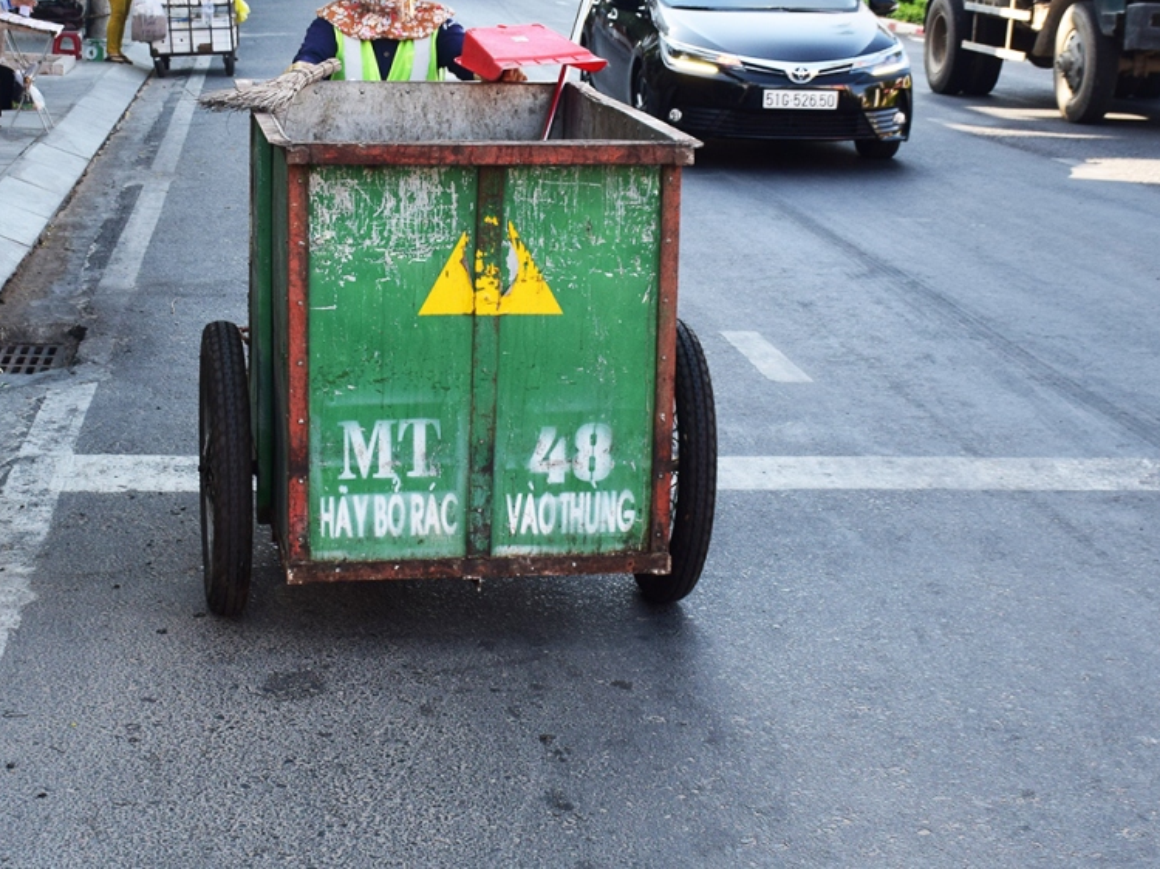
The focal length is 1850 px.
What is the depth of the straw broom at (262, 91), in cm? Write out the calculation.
Edge pixels: (203, 107), (339, 63)
Physical span ≈ 38.7 cm
Span in the image = √((339 − 203)² + (107 − 63)²) = 143 px
Distance = focal length × physical span ÷ span in the image = 1850 × 38.7 ÷ 143 = 500.7 cm
